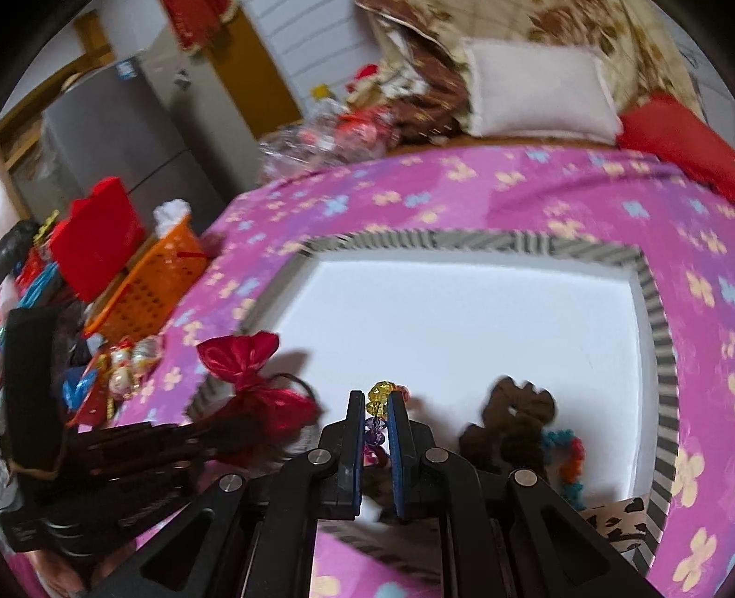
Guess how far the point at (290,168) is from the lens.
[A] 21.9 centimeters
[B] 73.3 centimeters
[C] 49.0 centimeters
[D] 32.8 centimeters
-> [B] 73.3 centimeters
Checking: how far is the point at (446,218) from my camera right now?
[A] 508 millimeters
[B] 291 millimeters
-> [B] 291 millimeters
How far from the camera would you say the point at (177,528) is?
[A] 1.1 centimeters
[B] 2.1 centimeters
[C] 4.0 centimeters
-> [C] 4.0 centimeters
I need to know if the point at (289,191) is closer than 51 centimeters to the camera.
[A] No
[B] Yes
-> [A] No
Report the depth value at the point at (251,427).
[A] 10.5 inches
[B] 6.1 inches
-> [B] 6.1 inches
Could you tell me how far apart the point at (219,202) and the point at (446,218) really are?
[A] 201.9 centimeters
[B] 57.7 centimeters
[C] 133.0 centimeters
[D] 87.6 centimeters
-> [C] 133.0 centimeters
